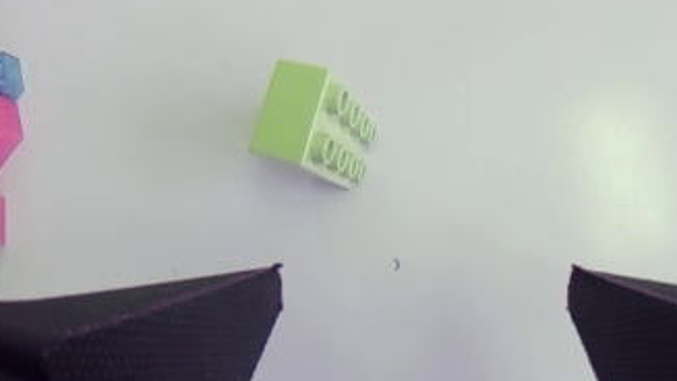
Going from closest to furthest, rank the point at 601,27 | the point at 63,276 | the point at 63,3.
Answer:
the point at 601,27 → the point at 63,276 → the point at 63,3

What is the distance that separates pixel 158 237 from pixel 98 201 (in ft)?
0.158

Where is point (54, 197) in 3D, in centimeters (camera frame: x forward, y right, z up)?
(24.8, -17.3, -0.7)

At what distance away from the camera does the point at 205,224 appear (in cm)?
21.6

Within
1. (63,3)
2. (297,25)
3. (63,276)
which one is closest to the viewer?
(297,25)

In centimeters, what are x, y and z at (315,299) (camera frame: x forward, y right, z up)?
(19.8, -1.1, -4.6)

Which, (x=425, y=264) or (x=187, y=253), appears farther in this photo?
(x=187, y=253)

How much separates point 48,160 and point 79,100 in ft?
0.139

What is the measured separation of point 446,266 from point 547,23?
4.51 inches

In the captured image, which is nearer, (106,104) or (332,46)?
(332,46)

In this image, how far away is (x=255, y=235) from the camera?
0.684 feet

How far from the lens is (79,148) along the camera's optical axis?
246mm

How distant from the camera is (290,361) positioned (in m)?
0.199

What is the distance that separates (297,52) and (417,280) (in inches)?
4.55

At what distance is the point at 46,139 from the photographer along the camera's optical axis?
0.841ft

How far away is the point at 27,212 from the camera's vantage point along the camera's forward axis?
25.5 cm

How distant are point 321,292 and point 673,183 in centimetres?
15.8

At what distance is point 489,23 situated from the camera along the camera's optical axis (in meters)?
0.190

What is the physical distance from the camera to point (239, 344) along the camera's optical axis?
4.04 inches

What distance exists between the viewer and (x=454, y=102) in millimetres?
191

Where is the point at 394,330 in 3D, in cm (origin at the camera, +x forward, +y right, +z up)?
(18.8, 2.2, -5.8)

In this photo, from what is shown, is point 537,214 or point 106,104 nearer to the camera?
point 537,214

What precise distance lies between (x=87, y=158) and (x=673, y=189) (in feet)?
0.969
